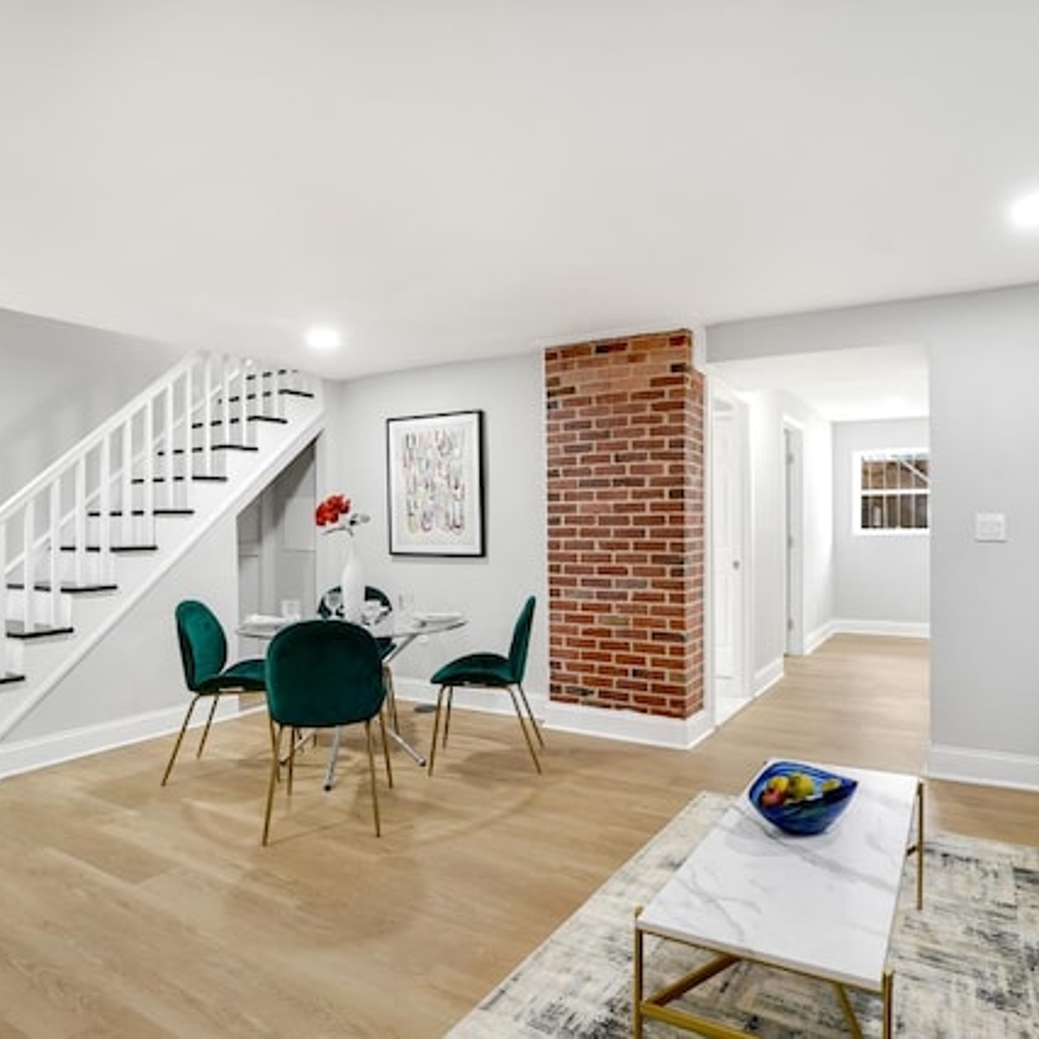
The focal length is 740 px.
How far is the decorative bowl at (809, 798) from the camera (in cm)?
193.4
